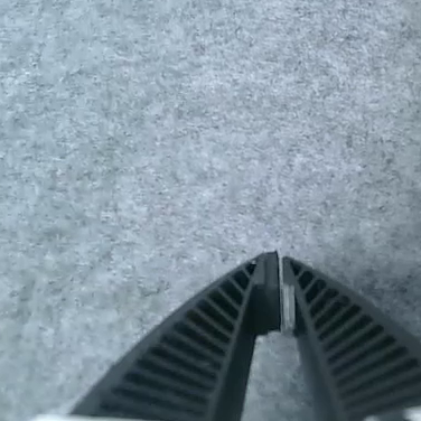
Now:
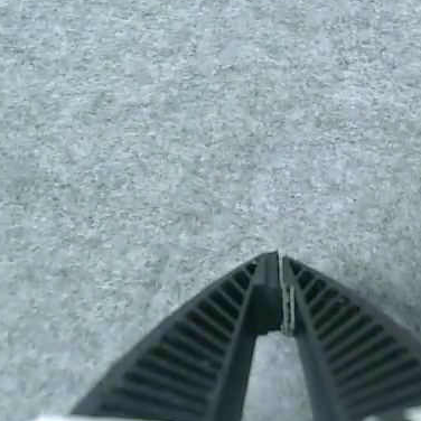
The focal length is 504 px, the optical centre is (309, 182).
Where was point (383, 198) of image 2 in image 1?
[253, 178]
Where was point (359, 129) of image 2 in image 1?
[222, 112]
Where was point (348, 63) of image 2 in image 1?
[204, 47]
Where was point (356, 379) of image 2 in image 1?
on the gripper
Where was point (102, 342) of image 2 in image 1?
out of view
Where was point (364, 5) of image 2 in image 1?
out of view
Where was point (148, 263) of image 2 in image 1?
[11, 292]
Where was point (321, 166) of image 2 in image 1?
[187, 157]
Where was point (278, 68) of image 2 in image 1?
[130, 64]
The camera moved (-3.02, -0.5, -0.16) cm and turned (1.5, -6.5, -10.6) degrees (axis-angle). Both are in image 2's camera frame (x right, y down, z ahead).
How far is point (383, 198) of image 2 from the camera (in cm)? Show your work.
Match in image 1: (253, 178)
Lens distortion: small
Corrected for the turn = (253, 178) rotated by (-1.5, 6.5, 10.6) degrees = (311, 186)
Shift in x = 311 - 383 = -72 px
Pixels from centre = 311 - 309 = 2 px
Depth = (focal length × move right - pixels from centre × move ahead) / shift = (504 × (-3.02) - 2 × (-0.16)) / (-72) = (-1522.08 - (-0.32)) / (-72) = -1521.76 / (-72) = 21.1 cm
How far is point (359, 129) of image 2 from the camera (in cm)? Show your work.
Match in image 1: (222, 112)
Lens distortion: small
Corrected for the turn = (222, 112) rotated by (-1.5, 6.5, 10.6) degrees = (293, 117)
Shift in x = 293 - 359 = -66 px
Pixels from centre = 293 - 309 = -16 px
Depth = (focal length × move right - pixels from centre × move ahead) / shift = (504 × (-3.02) - (-16) × (-0.16)) / (-66) = (-1522.08 - 2.56) / (-66) = -1524.64 / (-66) = 23.1 cm
